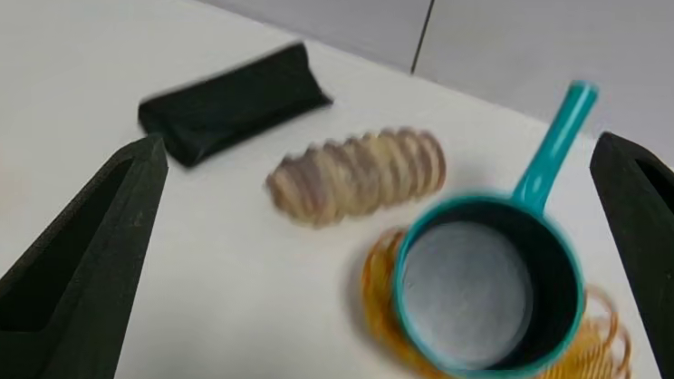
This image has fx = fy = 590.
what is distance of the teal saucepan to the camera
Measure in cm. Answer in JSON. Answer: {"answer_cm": 39.0}
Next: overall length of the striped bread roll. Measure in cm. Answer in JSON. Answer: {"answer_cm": 15.3}
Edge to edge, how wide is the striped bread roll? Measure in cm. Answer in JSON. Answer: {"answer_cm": 6.6}
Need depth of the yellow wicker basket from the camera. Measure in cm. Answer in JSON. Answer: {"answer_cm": 37.7}
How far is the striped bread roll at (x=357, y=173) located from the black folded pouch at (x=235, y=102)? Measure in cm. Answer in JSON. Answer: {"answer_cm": 13.6}
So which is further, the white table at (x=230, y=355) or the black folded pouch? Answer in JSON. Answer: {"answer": "black folded pouch"}
